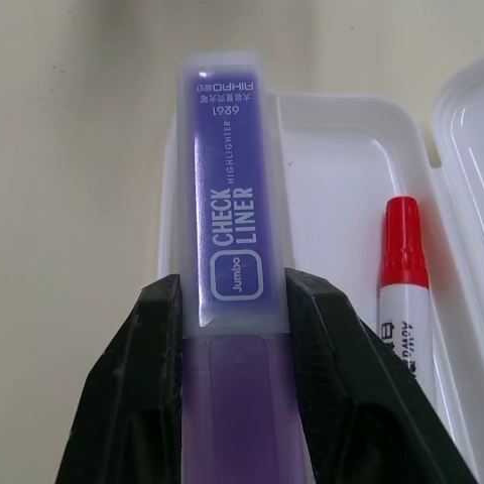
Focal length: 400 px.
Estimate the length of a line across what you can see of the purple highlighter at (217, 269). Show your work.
Actual size ≈ 2.3 cm
Opposite edges: (182, 271), (282, 267)
Size in the image = √((282 − 182)² + (271 − 267)²) = 100 px
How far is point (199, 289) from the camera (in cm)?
8.9
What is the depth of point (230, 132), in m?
0.101
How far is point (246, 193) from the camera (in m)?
0.095
